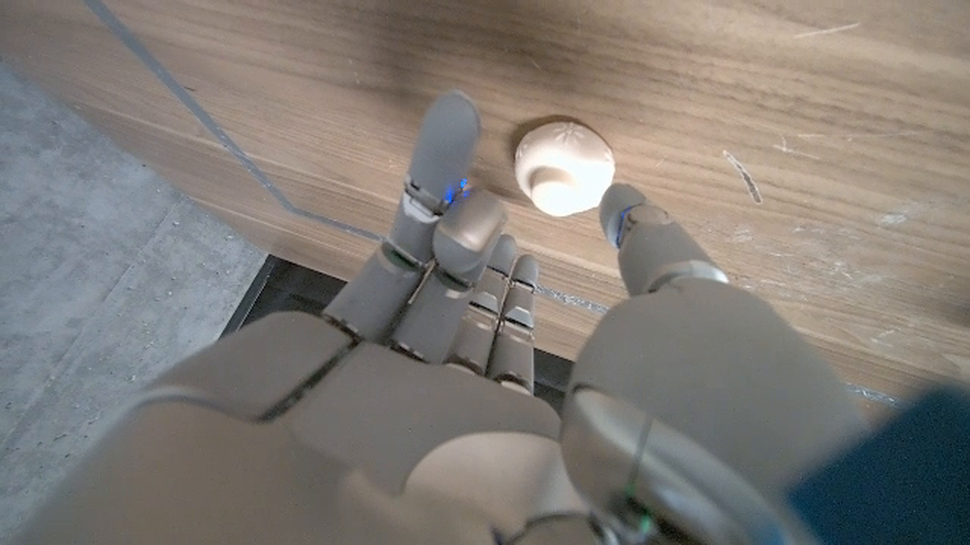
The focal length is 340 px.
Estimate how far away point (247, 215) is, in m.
0.455
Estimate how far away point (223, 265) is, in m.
0.572
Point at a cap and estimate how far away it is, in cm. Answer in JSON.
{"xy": [564, 167], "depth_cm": 15.7}
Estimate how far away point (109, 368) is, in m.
0.458
